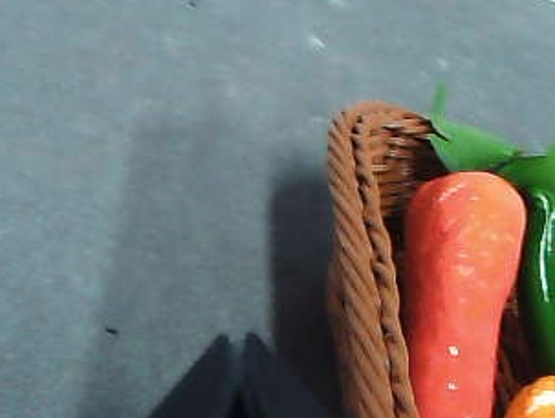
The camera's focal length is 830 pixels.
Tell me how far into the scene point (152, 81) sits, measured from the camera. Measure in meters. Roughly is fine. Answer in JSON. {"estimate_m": 0.39}
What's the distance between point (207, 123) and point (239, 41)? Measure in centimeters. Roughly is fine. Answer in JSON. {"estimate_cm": 9}
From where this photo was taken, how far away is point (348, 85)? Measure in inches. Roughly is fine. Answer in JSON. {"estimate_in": 19}
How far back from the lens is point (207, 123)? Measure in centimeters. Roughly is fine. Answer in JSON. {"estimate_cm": 39}
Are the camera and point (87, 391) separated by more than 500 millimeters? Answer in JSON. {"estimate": false}
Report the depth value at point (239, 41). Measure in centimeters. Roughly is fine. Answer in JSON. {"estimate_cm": 46}
